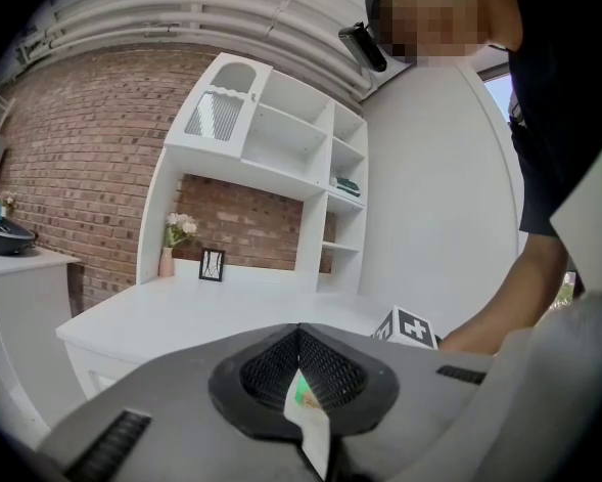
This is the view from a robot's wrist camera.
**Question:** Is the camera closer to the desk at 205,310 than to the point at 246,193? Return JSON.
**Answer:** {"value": true}

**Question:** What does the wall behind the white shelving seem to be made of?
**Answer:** It seems to be made of reddish-brown bricks.

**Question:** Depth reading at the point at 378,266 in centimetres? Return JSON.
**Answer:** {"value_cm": 107.1}

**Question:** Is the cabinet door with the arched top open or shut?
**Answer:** The cabinet door looks shut.

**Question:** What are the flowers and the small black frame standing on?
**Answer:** A white desk

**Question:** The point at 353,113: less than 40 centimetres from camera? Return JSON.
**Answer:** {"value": false}

